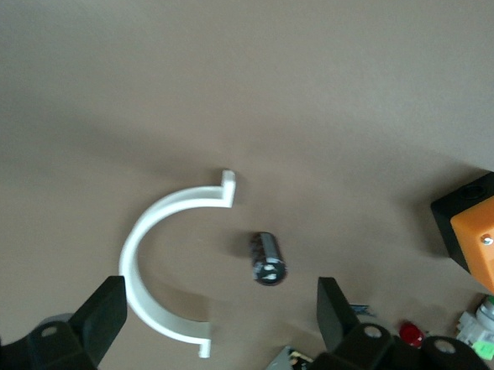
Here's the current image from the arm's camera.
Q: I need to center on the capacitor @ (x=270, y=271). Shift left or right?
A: Right.
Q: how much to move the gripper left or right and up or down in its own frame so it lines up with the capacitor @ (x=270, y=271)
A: Right 1.3 in and down 1.3 in.
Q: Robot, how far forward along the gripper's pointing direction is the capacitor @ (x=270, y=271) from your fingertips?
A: Roughly 4.3 in.
